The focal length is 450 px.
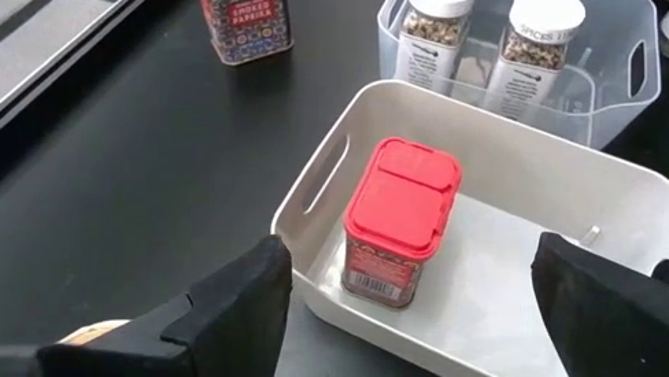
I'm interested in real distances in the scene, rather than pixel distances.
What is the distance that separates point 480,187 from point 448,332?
0.101m

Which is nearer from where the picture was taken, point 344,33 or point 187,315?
point 187,315

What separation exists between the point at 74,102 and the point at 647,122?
483 millimetres

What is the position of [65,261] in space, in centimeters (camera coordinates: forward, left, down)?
(29.8, 17.2, 4.7)

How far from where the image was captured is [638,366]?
0.065 m

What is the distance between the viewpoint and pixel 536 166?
26.6cm

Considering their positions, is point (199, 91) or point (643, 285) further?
point (199, 91)

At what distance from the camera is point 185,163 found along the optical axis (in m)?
0.340

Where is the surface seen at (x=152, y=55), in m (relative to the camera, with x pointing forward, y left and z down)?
(0.407, 0.161, -0.119)

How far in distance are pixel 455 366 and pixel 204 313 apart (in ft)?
0.590

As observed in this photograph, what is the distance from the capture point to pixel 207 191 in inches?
12.85

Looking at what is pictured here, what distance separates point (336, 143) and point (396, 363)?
134 millimetres

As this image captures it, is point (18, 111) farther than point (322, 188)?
Yes

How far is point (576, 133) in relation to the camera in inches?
11.85

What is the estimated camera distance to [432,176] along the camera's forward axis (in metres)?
0.227

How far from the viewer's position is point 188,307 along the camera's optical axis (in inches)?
2.78

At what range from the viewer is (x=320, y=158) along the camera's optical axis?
244mm

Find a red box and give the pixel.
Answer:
[399,217]
